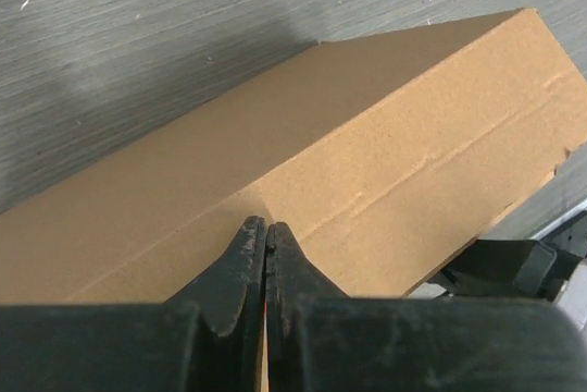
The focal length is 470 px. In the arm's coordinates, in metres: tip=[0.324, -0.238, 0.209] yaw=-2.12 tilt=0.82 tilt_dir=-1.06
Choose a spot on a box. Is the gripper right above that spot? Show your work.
Box: pixel (376, 152)
Spot straight below the gripper: (164, 164)
Error right in the image ≈ 0.049 m
Error up in the image ≈ 0.018 m
Image right, in the arm's axes = (cos(yaw), sin(yaw)) = (cos(-2.12), sin(-2.12)) = (-0.522, -0.853)
Image up, in the arm's axes = (-sin(yaw), cos(yaw)) = (0.853, -0.522)
Move = error right * image right + error up * image up = 0.049 * (-0.522, -0.853) + 0.018 * (0.853, -0.522) = (-0.010, -0.051) m
New position = tip + move = (0.324, -0.238) + (-0.010, -0.051) = (0.314, -0.289) m
Length of the move = sqrt((-0.010)^2 + (-0.051)^2) = 0.052 m
Lined up (within 0.02 m)? 0.052 >= 0.02, so no
